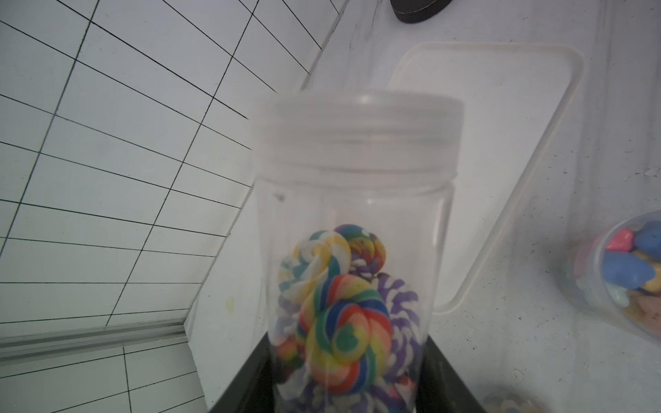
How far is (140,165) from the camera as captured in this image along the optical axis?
403 mm

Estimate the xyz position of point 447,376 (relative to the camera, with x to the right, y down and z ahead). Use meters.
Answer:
(0.029, 0.044, 0.065)

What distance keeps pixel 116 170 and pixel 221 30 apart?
28.1 cm

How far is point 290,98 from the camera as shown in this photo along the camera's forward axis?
44.3cm

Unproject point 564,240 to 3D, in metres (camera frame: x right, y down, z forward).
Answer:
(0.207, 0.028, 0.217)

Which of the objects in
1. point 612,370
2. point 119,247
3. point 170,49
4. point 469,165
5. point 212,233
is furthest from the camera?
point 212,233

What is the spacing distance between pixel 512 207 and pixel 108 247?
0.642 m

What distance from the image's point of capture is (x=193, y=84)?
1.316 ft

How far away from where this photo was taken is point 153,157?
41.0cm

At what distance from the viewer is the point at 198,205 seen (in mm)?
497

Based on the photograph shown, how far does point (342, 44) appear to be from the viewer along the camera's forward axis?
436 millimetres

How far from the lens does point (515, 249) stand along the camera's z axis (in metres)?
0.235

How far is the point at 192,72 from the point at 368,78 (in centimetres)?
29.8

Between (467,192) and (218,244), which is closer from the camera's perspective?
(467,192)

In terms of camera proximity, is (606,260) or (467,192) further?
(467,192)

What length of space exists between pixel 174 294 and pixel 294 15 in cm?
63.6

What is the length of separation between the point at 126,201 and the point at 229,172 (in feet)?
0.583

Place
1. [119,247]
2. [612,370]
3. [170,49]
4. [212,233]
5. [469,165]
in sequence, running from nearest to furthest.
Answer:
[612,370]
[469,165]
[170,49]
[119,247]
[212,233]

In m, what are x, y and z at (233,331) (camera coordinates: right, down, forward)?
(-0.205, 0.218, 0.436)

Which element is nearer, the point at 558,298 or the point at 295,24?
the point at 558,298

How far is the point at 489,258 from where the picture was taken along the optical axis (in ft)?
0.803

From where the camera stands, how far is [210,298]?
49.7 cm

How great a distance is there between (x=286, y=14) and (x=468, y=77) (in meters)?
0.359
